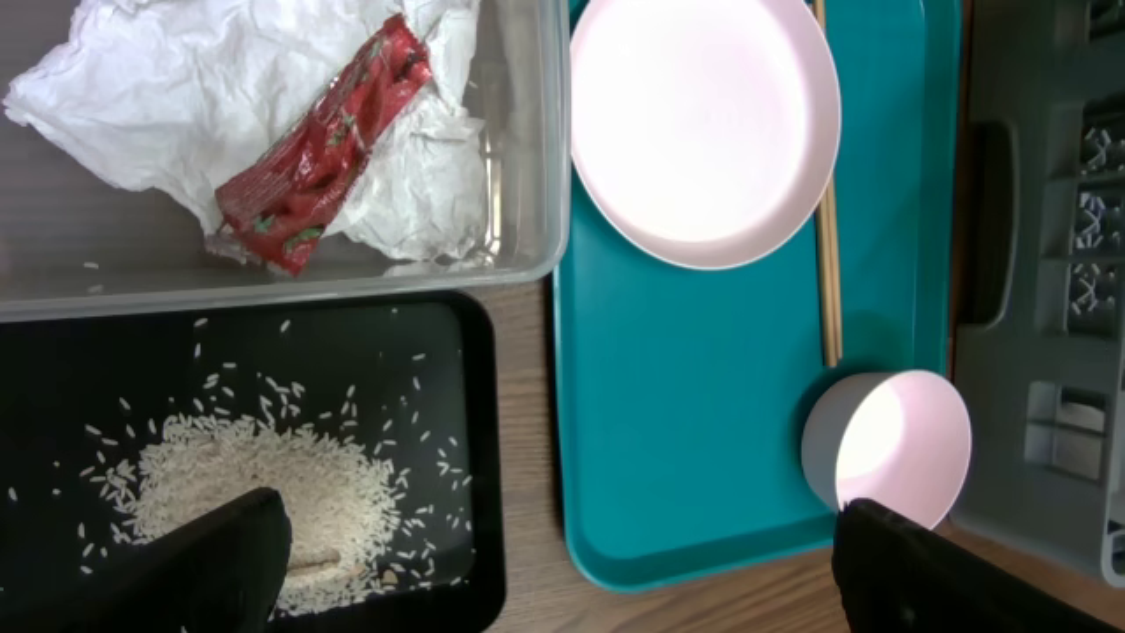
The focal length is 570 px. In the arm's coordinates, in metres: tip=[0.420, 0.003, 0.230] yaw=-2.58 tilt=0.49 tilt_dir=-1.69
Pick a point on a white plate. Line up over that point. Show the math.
White plate: at (705, 87)
Going straight down, the gripper lands at: (427, 345)
Offset right in the image ≈ 0.169 m
Offset up in the image ≈ 0.158 m
Image right, in the arm's axes = (cos(yaw), sin(yaw)) = (cos(-2.58), sin(-2.58)) = (-0.846, -0.533)
Image up, in the arm's axes = (-sin(yaw), cos(yaw)) = (0.533, -0.846)
Move = offset right * image right + offset up * image up = 0.169 * (-0.846, -0.533) + 0.158 * (0.533, -0.846) = (-0.059, -0.224) m
New position = tip + move = (0.420, 0.003) + (-0.059, -0.224) = (0.361, -0.221) m
Distance to move = sqrt((-0.059)^2 + (-0.224)^2) = 0.232 m
Already lined up (within 0.02 m)? 0.232 >= 0.02, so no
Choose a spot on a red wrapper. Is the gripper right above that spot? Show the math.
Red wrapper: at (283, 199)
Going straight down, the gripper lands at: (427, 345)
Offset right in the image ≈ -0.065 m
Offset up in the image ≈ 0.072 m
Image right, in the arm's axes = (cos(yaw), sin(yaw)) = (cos(-2.58), sin(-2.58)) = (-0.846, -0.533)
Image up, in the arm's axes = (-sin(yaw), cos(yaw)) = (0.533, -0.846)
Move = offset right * image right + offset up * image up = -0.065 * (-0.846, -0.533) + 0.072 * (0.533, -0.846) = (0.093, -0.026) m
New position = tip + move = (0.420, 0.003) + (0.093, -0.026) = (0.513, -0.023) m
Distance to move = sqrt(0.093^2 + (-0.026)^2) = 0.097 m
Lined up (within 0.02 m)? 0.097 >= 0.02, so no
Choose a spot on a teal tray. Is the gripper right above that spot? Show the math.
Teal tray: at (693, 378)
Going straight down, the gripper lands at: (427, 345)
Offset right in the image ≈ 0.170 m
Offset up in the image ≈ -0.027 m
Image right, in the arm's axes = (cos(yaw), sin(yaw)) = (cos(-2.58), sin(-2.58)) = (-0.846, -0.533)
Image up, in the arm's axes = (-sin(yaw), cos(yaw)) = (0.533, -0.846)
Move = offset right * image right + offset up * image up = 0.170 * (-0.846, -0.533) + (-0.027) * (0.533, -0.846) = (-0.158, -0.068) m
New position = tip + move = (0.420, 0.003) + (-0.158, -0.068) = (0.262, -0.065) m
Distance to move = sqrt((-0.158)^2 + (-0.068)^2) = 0.172 m
Lined up (within 0.02 m)? 0.172 >= 0.02, so no
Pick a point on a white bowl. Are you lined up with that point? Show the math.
White bowl: at (888, 433)
Going straight down, the gripper lands at: (427, 345)
Offset right in the image ≈ 0.328 m
Offset up in the image ≈ -0.073 m
Image right, in the arm's axes = (cos(yaw), sin(yaw)) = (cos(-2.58), sin(-2.58)) = (-0.846, -0.533)
Image up, in the arm's axes = (-sin(yaw), cos(yaw)) = (0.533, -0.846)
Move = offset right * image right + offset up * image up = 0.328 * (-0.846, -0.533) + (-0.073) * (0.533, -0.846) = (-0.316, -0.113) m
New position = tip + move = (0.420, 0.003) + (-0.316, -0.113) = (0.104, -0.110) m
Distance to move = sqrt((-0.316)^2 + (-0.113)^2) = 0.336 m
Lined up (within 0.02 m)? 0.336 >= 0.02, so no
